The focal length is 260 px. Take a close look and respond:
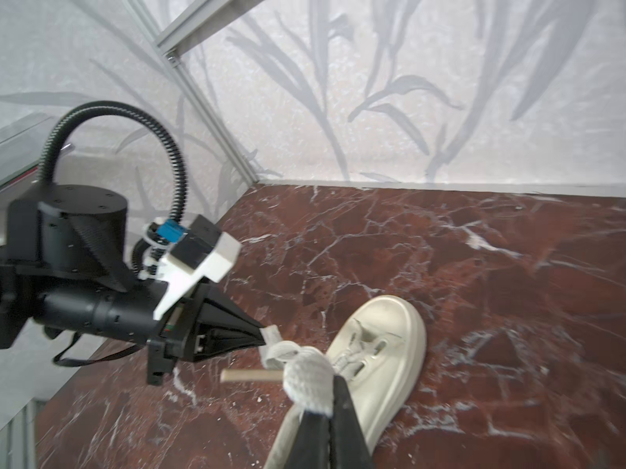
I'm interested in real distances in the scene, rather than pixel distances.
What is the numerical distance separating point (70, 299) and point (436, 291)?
0.39 meters

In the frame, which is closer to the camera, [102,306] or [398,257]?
[102,306]

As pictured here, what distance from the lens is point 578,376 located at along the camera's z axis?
230 mm

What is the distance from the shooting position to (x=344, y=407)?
0.248 feet

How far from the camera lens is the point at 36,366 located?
2.027ft

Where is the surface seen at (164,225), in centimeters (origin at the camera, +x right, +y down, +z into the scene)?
(-11.7, -0.7, 21.5)

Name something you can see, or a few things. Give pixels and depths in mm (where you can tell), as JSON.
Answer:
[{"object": "bunched lace", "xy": [309, 373]}, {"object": "shoe", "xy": [390, 345], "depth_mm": 278}]

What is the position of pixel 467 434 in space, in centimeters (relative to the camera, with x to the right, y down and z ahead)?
(14.6, 17.7, 24.1)

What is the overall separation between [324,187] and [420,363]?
44.8 centimetres

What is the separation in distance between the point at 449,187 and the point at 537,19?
232 mm

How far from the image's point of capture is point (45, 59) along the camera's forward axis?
569 millimetres

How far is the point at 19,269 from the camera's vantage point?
0.21 metres

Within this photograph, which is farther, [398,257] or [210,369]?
[210,369]

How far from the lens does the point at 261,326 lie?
0.29 metres

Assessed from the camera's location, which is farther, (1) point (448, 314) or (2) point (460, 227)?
(2) point (460, 227)

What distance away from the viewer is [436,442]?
24.8 cm

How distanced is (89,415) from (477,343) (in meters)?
0.66

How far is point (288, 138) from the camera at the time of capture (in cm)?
68.4
